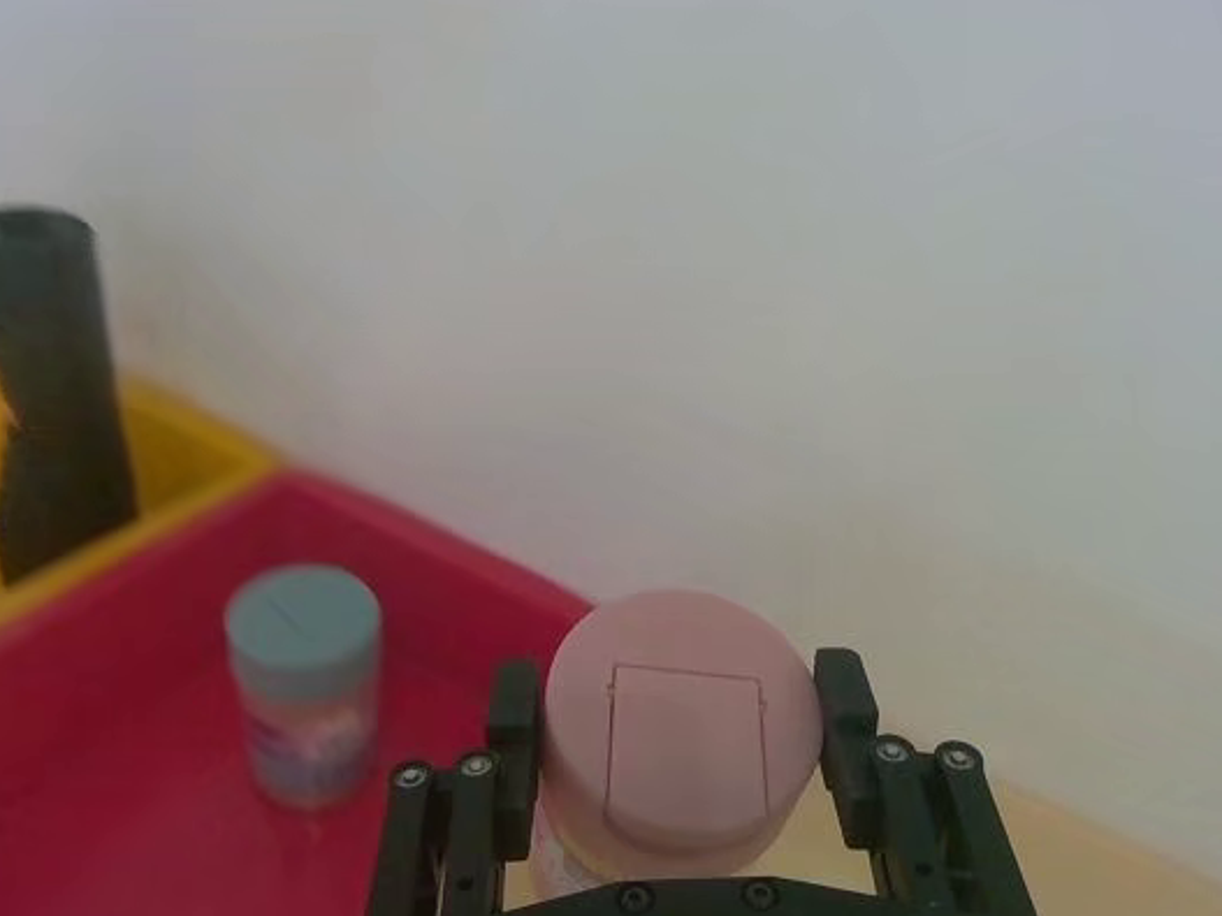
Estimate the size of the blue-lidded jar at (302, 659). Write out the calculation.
Actual span ≈ 8.9 cm
Endpoints: (302, 564), (302, 808)
Span in the image = 808 - 564 = 244 px
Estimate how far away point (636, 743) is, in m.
0.156
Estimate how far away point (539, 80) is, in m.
0.273
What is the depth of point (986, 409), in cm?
26.0
